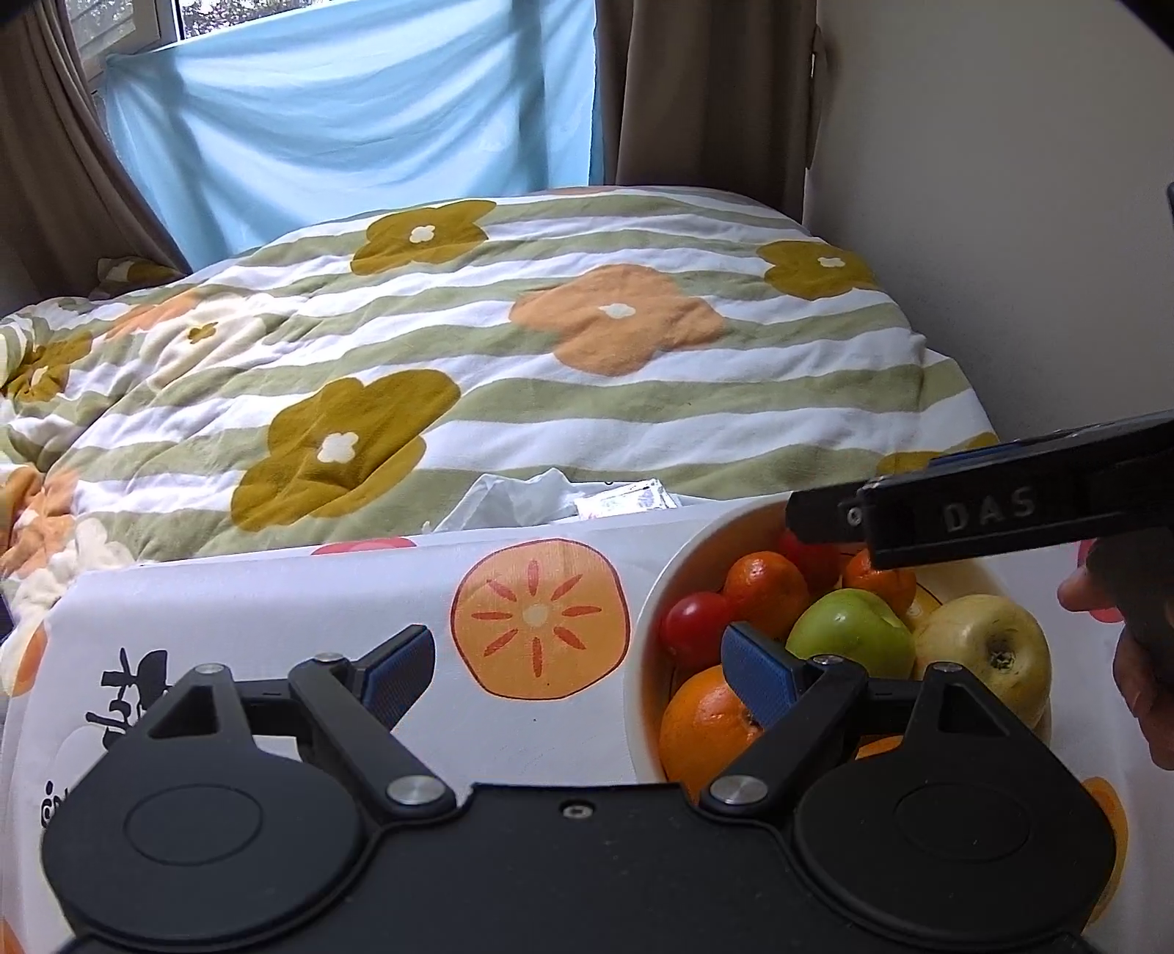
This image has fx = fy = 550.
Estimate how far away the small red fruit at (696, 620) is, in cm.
21.6
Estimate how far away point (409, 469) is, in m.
0.536
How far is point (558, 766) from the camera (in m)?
0.203
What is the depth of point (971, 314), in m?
0.726
